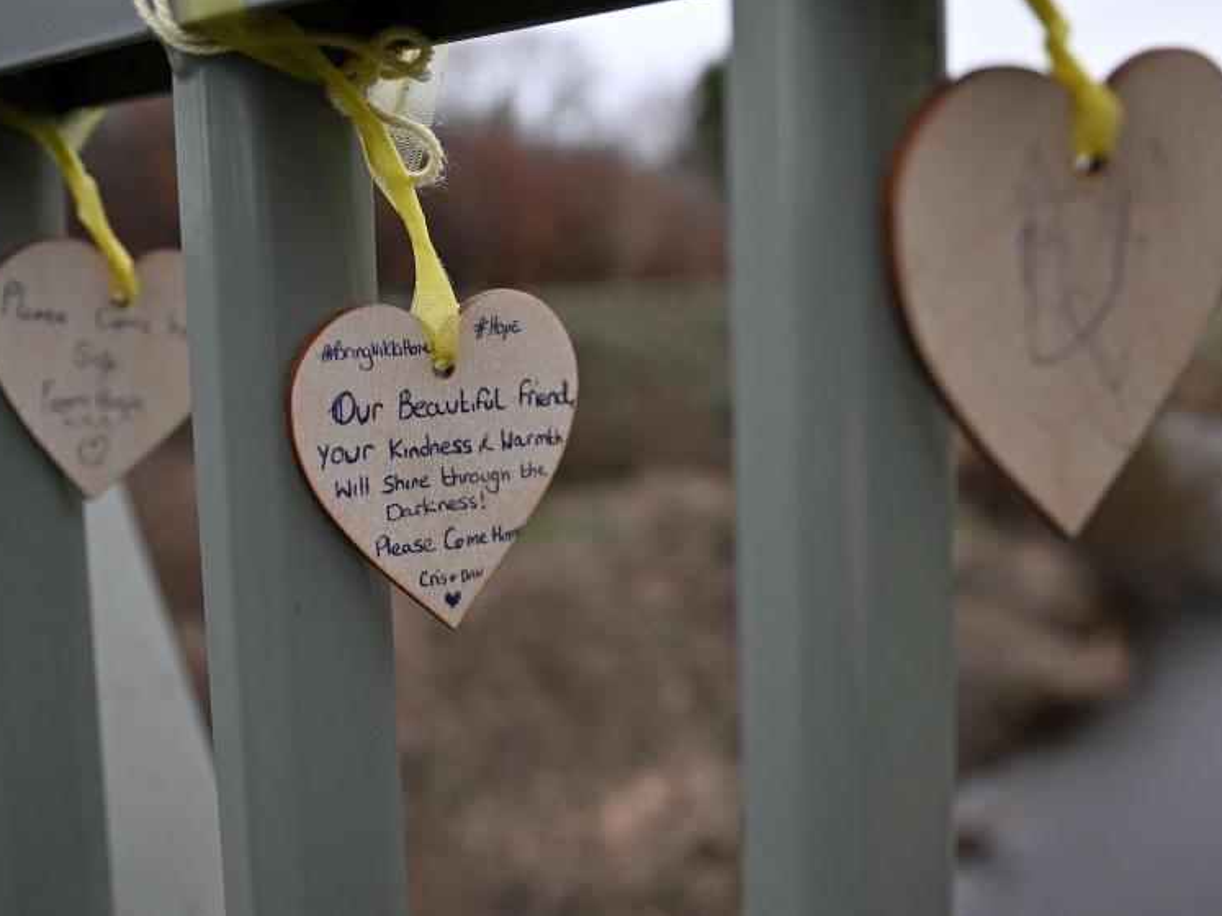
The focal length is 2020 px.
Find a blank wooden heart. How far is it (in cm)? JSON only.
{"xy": [1067, 262], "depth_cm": 39.8}
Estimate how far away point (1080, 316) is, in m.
0.402
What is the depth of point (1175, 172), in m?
0.411
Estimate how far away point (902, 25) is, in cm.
39.0
